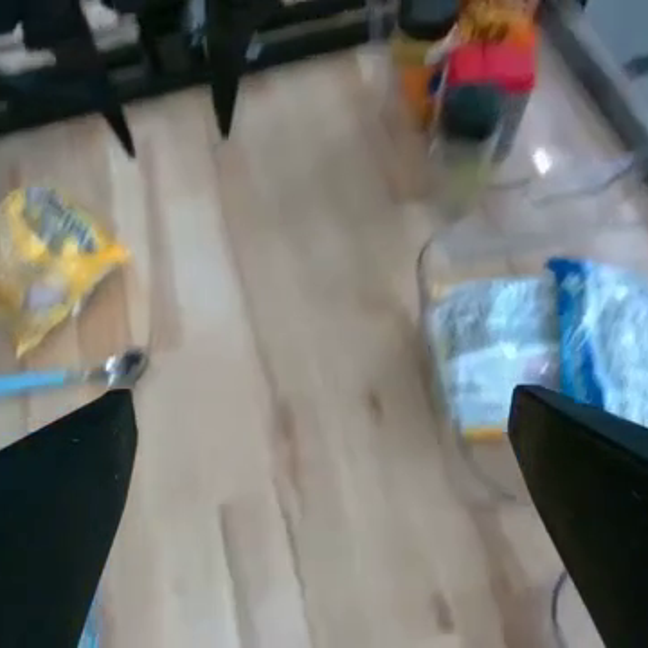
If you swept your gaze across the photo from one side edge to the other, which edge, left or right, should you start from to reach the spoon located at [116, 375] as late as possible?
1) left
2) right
2
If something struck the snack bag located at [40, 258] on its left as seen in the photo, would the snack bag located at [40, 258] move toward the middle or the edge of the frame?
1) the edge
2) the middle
2
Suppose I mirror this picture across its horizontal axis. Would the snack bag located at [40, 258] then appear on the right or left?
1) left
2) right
1
